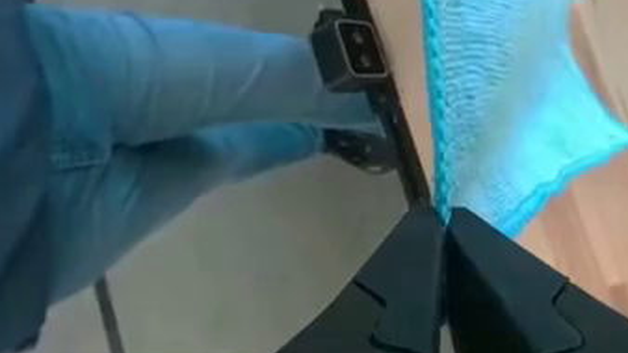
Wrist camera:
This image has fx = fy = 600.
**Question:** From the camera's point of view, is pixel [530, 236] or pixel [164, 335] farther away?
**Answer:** pixel [164, 335]

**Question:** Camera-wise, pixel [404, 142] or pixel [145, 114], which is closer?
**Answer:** pixel [404, 142]

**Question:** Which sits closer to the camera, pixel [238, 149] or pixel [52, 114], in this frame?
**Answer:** pixel [52, 114]

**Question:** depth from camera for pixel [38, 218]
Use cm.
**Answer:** 72.9 cm

